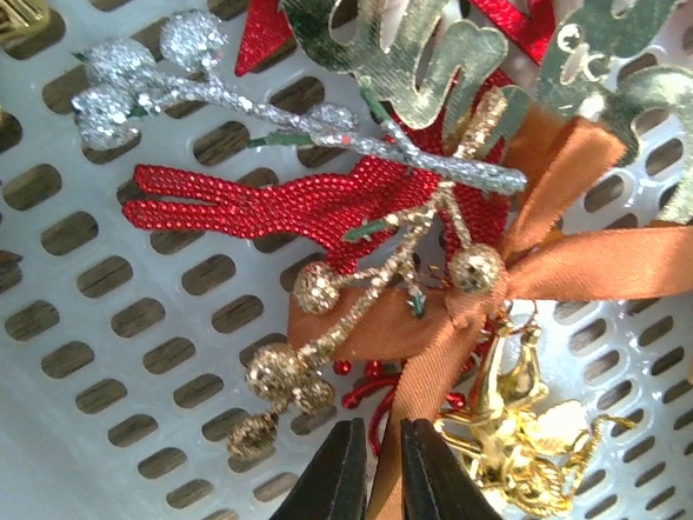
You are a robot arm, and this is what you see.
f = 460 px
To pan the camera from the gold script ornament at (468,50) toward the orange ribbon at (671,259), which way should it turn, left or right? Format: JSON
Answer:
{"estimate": "right"}
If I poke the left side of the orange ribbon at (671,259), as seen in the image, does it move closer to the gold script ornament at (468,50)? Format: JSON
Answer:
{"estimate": "no"}
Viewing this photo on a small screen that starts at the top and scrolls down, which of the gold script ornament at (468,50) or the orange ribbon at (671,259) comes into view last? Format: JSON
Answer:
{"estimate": "the orange ribbon"}
